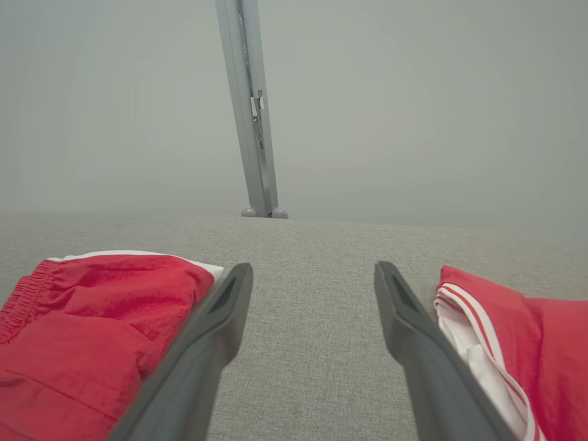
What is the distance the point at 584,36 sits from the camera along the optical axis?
0.497 meters

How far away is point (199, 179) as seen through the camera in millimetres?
779

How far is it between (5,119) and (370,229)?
39.76 inches

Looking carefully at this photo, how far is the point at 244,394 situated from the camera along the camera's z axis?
200 millimetres

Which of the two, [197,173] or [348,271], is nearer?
[348,271]

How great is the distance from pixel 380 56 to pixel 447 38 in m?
0.121

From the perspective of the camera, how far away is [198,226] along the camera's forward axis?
1.439 ft

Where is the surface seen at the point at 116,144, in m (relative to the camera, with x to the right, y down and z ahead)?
(-0.444, -0.190, 0.792)

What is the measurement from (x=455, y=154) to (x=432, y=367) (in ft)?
2.153

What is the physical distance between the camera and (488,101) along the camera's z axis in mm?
572

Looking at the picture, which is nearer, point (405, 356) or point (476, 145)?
point (405, 356)

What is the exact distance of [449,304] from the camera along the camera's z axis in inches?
8.94

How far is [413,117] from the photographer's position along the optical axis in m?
0.615

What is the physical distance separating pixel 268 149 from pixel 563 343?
63.4 cm

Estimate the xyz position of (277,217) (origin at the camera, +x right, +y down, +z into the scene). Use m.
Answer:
(-0.042, -0.009, 0.770)

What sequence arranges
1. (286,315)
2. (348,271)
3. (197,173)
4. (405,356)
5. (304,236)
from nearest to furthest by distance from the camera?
(405,356), (286,315), (348,271), (304,236), (197,173)

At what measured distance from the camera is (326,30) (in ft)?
1.959

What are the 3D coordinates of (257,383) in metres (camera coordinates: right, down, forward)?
(-0.026, 0.115, 0.207)

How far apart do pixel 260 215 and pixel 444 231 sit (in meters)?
0.486

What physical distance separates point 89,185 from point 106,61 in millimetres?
329

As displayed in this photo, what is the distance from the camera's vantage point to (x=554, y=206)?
2.002 ft

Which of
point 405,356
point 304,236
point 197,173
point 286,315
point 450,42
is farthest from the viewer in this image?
point 197,173

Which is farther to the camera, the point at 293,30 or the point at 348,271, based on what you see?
the point at 293,30
